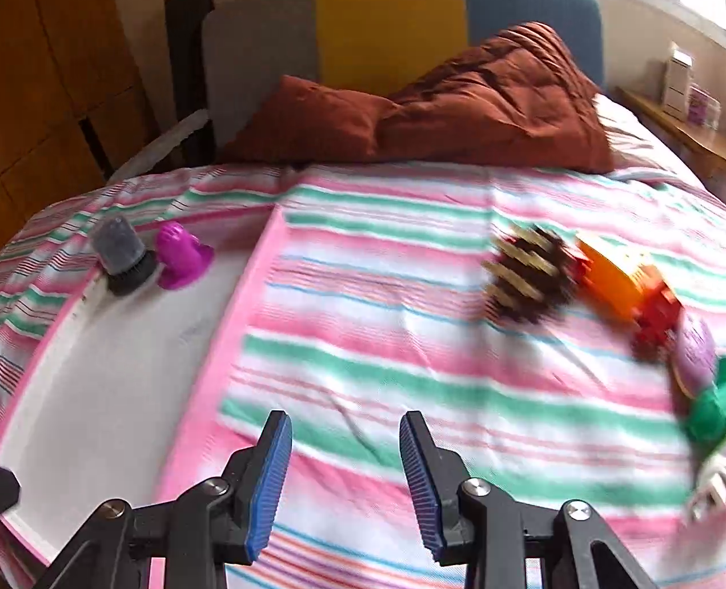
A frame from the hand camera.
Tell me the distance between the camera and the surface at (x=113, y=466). approx. 15.6 cm
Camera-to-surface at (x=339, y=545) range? approx. 12.9 cm
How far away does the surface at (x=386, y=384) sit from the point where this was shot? approx. 19.1 cm
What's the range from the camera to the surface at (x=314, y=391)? approx. 19.0 cm
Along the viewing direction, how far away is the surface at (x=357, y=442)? approx. 16.7 cm
